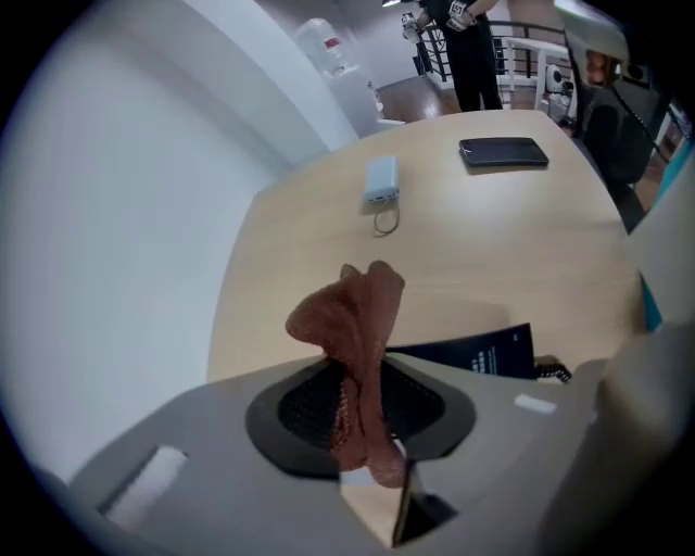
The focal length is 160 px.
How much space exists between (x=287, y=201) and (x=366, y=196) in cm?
27.9

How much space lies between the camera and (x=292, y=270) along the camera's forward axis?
1.050 feet

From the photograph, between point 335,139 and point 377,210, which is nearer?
point 377,210

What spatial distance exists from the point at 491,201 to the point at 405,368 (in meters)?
0.258

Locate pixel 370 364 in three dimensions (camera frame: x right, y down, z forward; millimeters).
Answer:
(13, 54, 94)

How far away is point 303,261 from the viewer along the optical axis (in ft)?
1.027

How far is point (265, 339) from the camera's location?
300 mm

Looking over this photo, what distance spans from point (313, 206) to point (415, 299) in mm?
303

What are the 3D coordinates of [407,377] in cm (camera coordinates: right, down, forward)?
(3.0, 5.1, 7.4)

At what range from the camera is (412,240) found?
0.222 metres

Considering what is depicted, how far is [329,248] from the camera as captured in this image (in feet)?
0.957

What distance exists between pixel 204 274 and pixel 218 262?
66mm

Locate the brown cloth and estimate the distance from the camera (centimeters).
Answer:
(353, 316), 10.1 centimeters

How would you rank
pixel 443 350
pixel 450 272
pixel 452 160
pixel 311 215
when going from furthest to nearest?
pixel 311 215
pixel 452 160
pixel 450 272
pixel 443 350

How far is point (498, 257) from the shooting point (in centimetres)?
15.9

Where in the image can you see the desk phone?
(478, 351)

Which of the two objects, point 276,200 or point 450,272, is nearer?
point 450,272

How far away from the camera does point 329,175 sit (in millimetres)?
379

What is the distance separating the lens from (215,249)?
48.0cm
